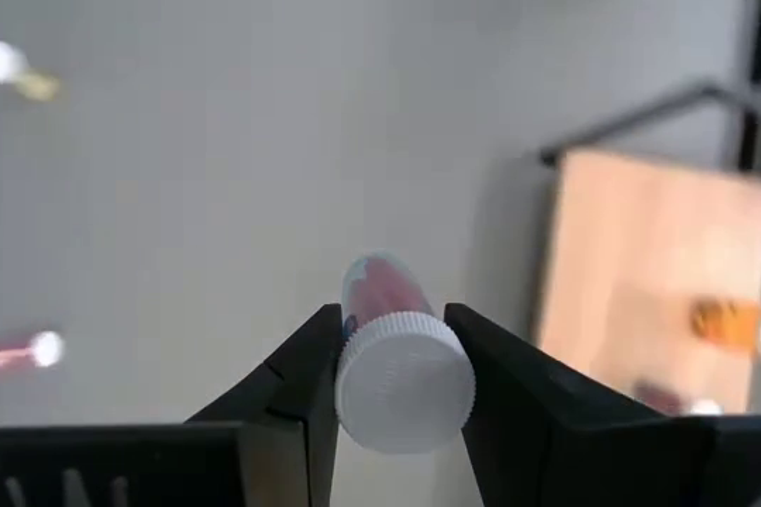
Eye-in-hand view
grip width for the white cap near (406, 382)	2.5 centimetres
